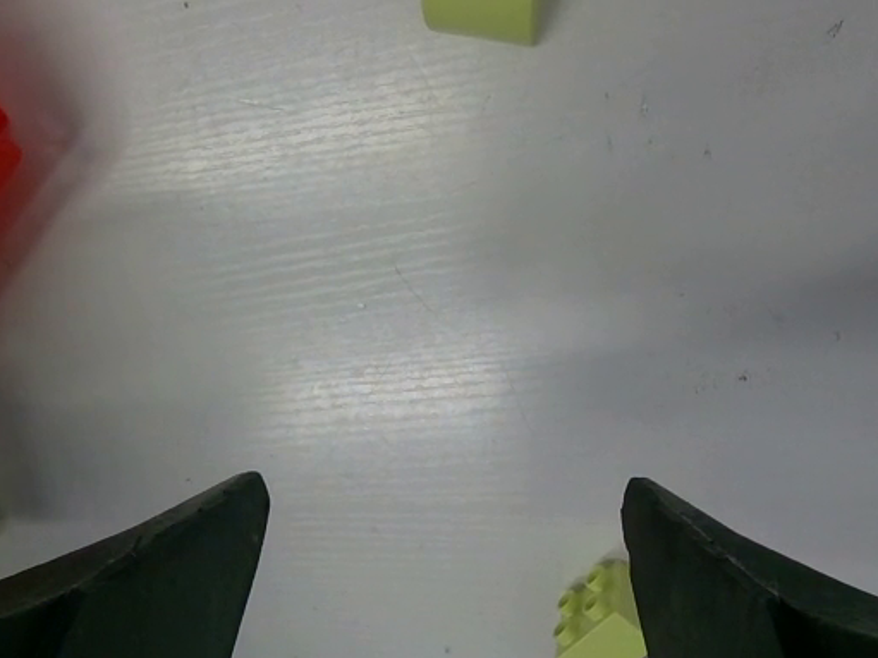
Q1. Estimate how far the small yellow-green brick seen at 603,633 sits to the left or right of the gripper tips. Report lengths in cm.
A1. Something like 5.2 cm to the right.

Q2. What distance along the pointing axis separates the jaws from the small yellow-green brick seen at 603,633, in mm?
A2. About 7 mm.

